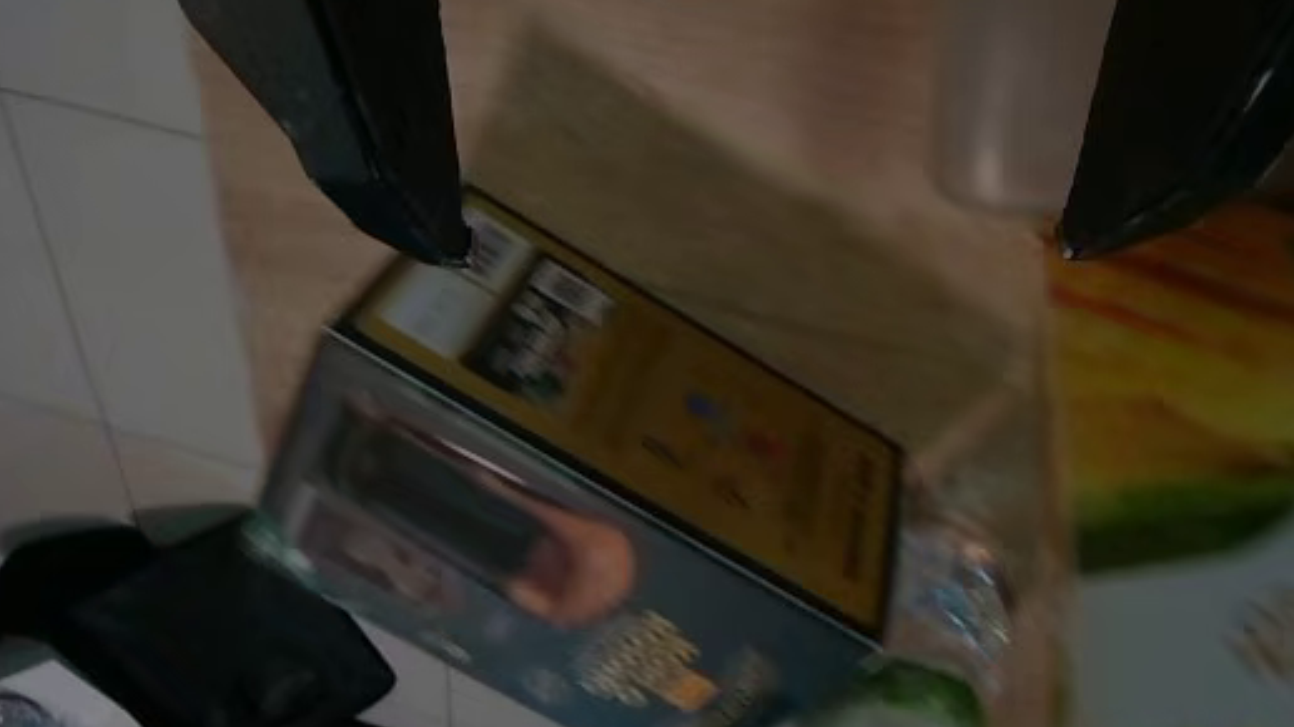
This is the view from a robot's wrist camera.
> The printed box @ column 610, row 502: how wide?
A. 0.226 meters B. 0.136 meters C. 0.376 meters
B. 0.136 meters
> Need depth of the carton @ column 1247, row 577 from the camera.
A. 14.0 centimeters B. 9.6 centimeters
A. 14.0 centimeters
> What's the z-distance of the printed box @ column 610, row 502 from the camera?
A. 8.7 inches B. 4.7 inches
A. 8.7 inches
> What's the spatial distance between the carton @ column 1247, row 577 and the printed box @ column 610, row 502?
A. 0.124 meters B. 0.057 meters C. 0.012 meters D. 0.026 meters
A. 0.124 meters
